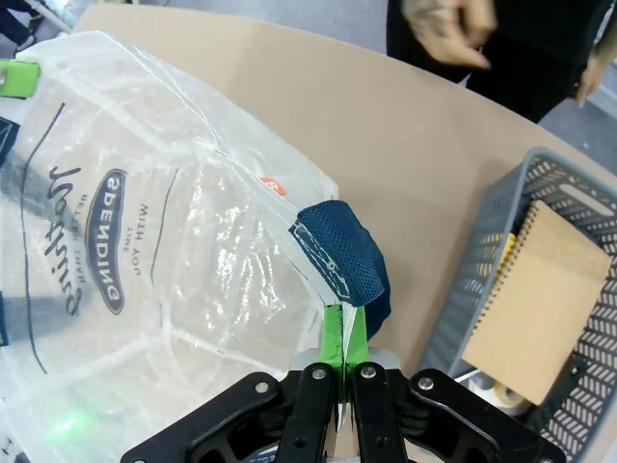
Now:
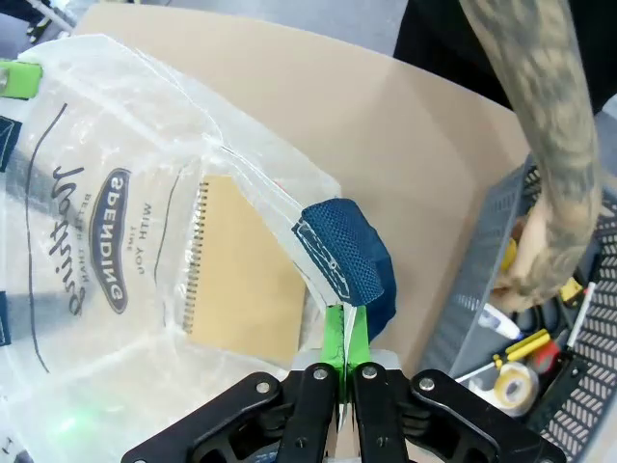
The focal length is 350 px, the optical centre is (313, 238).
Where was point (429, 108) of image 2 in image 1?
[428, 107]
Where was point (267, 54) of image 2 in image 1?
[265, 54]
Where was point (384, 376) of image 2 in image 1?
[382, 376]
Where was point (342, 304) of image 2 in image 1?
[341, 304]
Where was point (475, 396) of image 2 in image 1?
[474, 396]
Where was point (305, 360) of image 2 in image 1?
[303, 360]
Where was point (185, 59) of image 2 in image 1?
[184, 59]
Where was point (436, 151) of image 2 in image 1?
[434, 151]
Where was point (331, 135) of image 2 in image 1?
[329, 135]
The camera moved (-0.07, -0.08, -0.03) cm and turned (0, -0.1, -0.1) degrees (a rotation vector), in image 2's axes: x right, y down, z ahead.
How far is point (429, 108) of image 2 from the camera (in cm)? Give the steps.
In image 1: (428, 107)
Lens distortion: too large to triangulate
Depth ≈ 36.7 cm
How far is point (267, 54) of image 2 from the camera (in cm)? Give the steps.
In image 1: (265, 54)
Lens distortion: too large to triangulate
Depth ≈ 39.1 cm
